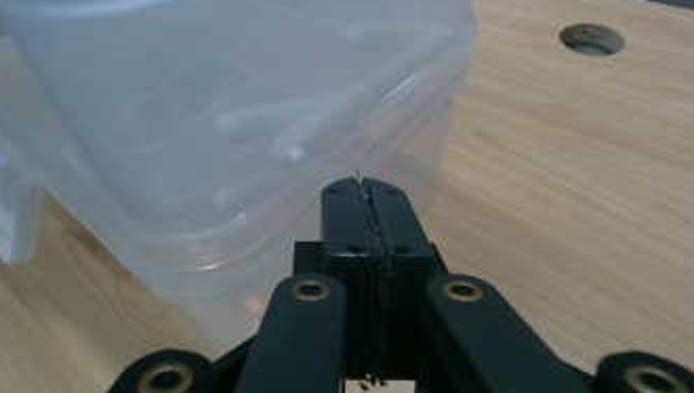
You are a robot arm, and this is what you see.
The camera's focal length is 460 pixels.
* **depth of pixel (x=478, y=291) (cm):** 7
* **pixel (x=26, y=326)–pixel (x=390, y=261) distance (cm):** 26
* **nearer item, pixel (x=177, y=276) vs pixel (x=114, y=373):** pixel (x=177, y=276)
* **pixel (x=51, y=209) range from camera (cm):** 30
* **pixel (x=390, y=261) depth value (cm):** 8
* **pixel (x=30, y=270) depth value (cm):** 27
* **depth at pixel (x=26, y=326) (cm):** 25
